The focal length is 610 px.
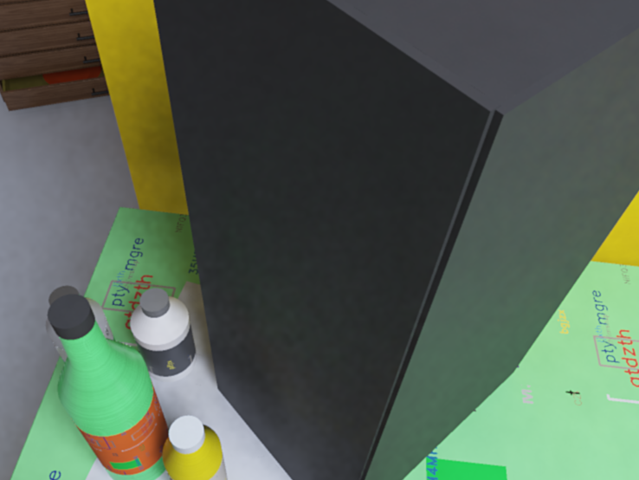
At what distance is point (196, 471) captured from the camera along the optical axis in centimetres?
56.3

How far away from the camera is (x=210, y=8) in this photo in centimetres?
30.0

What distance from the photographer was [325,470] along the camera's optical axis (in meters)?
0.556

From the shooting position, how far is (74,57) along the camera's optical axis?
2291 millimetres

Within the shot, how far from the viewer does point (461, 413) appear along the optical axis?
66.5 centimetres

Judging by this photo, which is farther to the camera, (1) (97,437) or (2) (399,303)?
(1) (97,437)

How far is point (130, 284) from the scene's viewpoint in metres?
0.829

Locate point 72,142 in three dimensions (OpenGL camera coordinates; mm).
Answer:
(-896, 353, -2237)

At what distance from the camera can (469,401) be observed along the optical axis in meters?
0.647

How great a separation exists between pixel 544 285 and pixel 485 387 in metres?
0.219

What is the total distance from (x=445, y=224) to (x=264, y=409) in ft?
1.399

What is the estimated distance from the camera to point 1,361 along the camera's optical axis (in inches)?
66.79

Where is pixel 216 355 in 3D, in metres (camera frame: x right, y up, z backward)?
(-0.111, -0.125, -0.661)

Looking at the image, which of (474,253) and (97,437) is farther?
(97,437)

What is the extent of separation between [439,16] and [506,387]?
2.072 ft

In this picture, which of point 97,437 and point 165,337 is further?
point 165,337

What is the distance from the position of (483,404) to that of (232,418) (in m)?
0.307

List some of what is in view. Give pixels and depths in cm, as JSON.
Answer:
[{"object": "bottle", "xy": [164, 335], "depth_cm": 67.0}]
